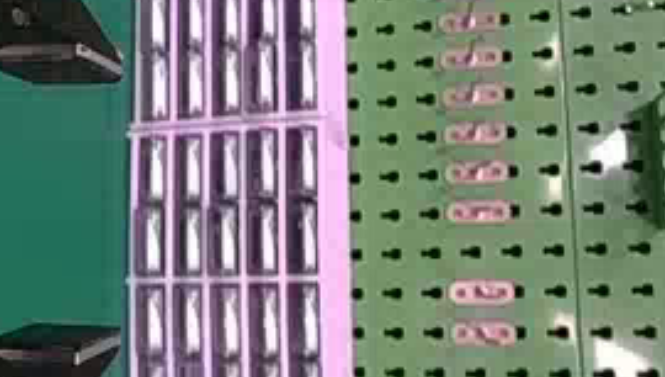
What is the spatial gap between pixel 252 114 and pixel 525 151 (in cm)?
33.8

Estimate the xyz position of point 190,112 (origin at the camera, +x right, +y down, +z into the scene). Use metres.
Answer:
(-0.153, -0.082, 0.584)

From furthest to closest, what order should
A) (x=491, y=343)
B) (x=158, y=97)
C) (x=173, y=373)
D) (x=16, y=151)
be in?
(x=491, y=343) → (x=158, y=97) → (x=173, y=373) → (x=16, y=151)

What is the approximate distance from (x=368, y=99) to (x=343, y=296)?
0.26 m

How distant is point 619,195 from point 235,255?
457 millimetres

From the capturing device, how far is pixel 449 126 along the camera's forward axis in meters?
0.68

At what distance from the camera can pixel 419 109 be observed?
0.69 meters

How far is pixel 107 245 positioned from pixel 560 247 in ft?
1.71

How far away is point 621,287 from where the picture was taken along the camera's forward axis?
2.021 ft

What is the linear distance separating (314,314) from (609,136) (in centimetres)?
41.9

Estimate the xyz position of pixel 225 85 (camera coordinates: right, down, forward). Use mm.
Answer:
(-115, -111, 582)

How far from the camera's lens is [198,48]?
23.24 inches

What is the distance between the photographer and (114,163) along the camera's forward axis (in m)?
0.58

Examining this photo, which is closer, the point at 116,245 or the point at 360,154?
the point at 116,245

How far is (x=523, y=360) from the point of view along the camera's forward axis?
62.7 cm

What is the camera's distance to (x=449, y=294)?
65.3 cm

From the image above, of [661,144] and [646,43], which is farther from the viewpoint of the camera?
[646,43]

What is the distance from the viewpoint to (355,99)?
0.71 metres

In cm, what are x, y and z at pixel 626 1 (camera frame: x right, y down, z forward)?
(36.8, -23.4, 65.5)

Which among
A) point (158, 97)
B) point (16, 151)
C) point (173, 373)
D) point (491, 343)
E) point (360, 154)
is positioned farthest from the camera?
point (360, 154)

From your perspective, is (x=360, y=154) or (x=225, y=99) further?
(x=360, y=154)

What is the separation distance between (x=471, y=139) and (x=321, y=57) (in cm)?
22.2

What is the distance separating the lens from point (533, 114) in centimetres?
66.1
